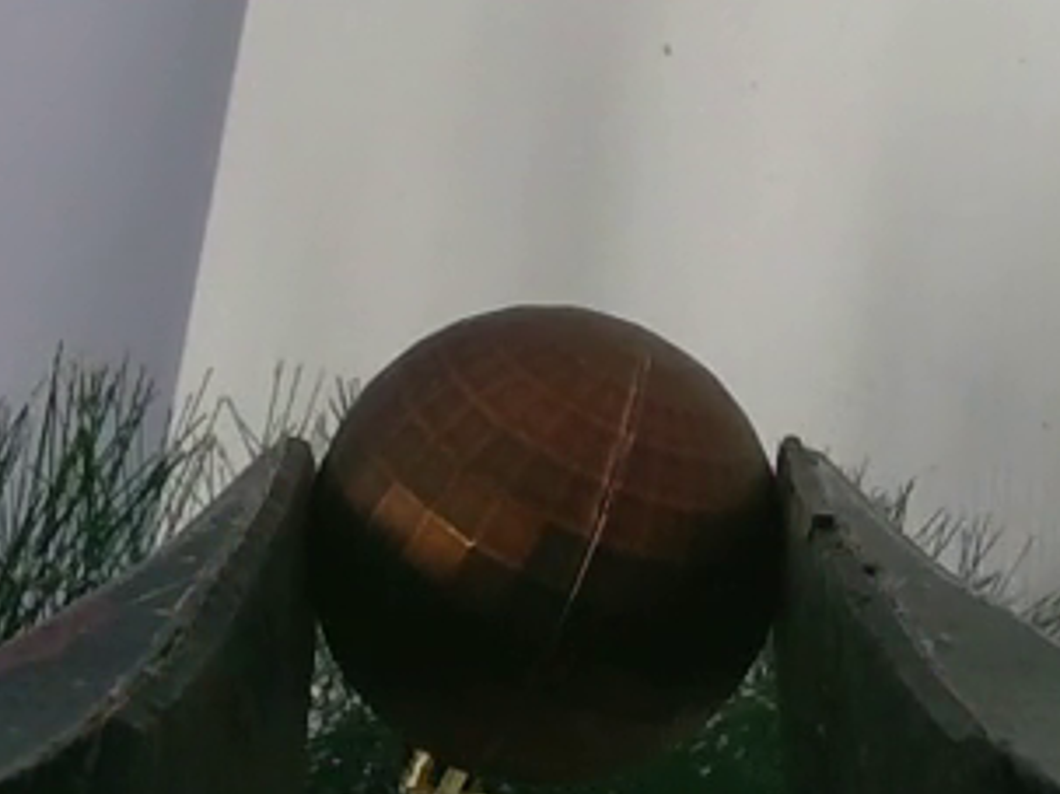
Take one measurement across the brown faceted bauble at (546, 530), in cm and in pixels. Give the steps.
Physical size ≈ 4.6 cm
Edges: (530, 305), (564, 783)
Apparent size = √((564 − 530)² + (783 − 305)²) = 479 px
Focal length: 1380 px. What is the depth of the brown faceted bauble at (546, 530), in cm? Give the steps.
Distance from the camera = focal length × physical size ÷ apparent size = 1380 × 4.6 ÷ 479 = 13.3 cm
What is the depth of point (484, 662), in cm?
12.3
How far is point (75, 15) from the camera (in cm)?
69.0
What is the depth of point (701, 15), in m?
0.458
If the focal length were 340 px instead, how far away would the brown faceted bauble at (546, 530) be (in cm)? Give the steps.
Distance from the camera = focal length × physical size ÷ apparent size = 340 × 4.6 ÷ 479 = 3.3 cm
